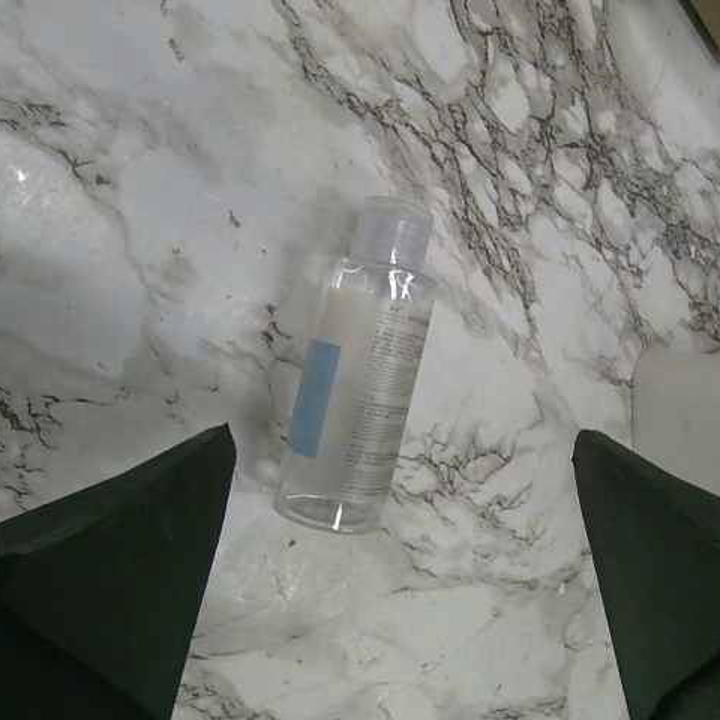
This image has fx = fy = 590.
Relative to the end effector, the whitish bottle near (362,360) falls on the left.
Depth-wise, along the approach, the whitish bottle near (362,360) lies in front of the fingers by 4.7 cm.
